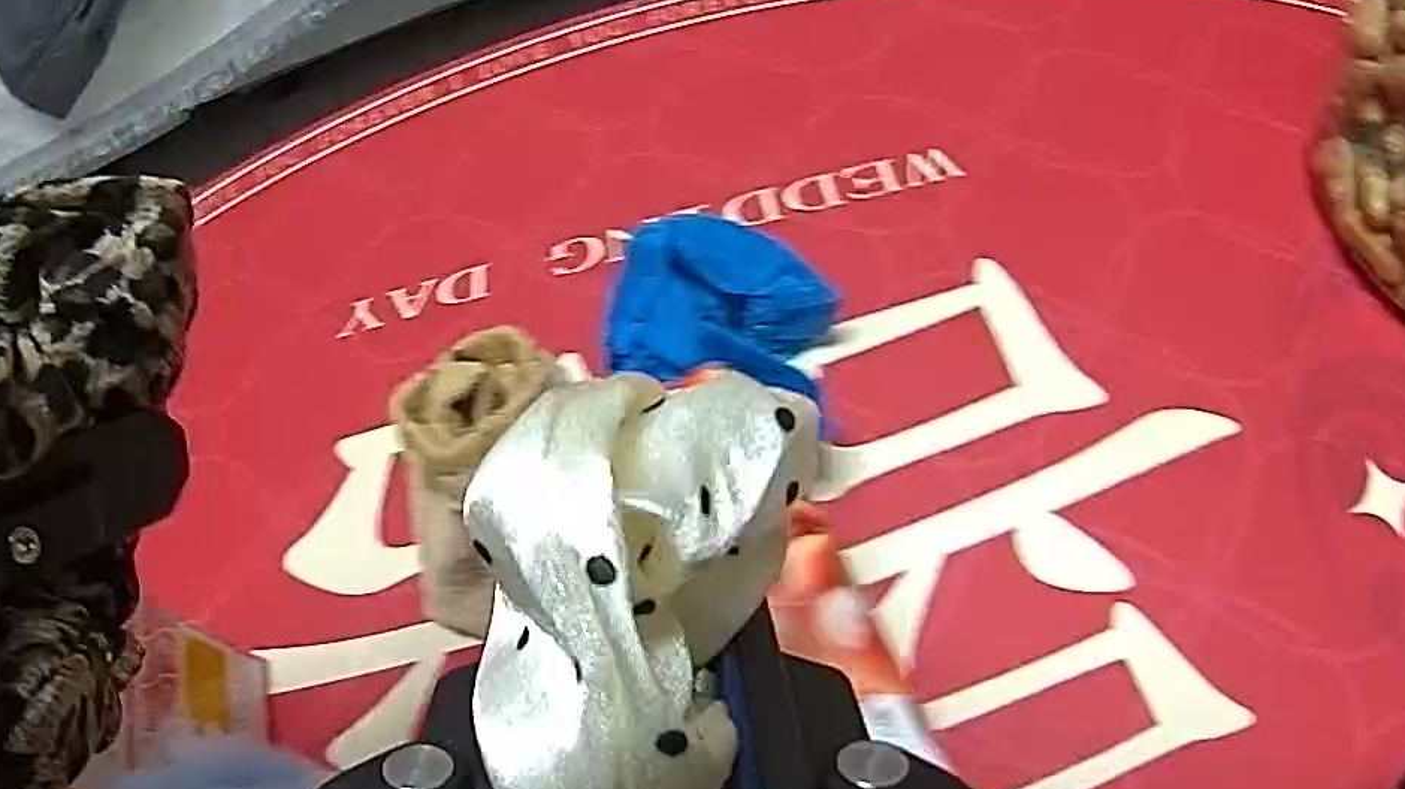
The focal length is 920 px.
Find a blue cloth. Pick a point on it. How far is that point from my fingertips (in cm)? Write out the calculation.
Where the fingertips would meet: pixel (645, 615), depth ≈ 12.9 cm
Blue cloth: pixel (713, 298), depth ≈ 27.8 cm
Forward = object depth - fingertip depth = 27.8 - 12.9 = 14.9 cm
Right of the fingertips ≈ 2.2 cm
Down from the fingertips ≈ -5.6 cm
Total distance = sqrt(forward^2 + right^2 + down^2) = sqrt(14.9^2 + 2.2^2 + (-5.6)^2) = 16.1 cm
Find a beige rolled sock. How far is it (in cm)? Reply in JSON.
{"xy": [476, 404], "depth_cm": 24.4}
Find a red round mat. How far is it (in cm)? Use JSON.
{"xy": [1111, 175], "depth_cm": 30.4}
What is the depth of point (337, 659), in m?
0.276
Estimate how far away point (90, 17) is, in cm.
87.8
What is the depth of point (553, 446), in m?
0.099
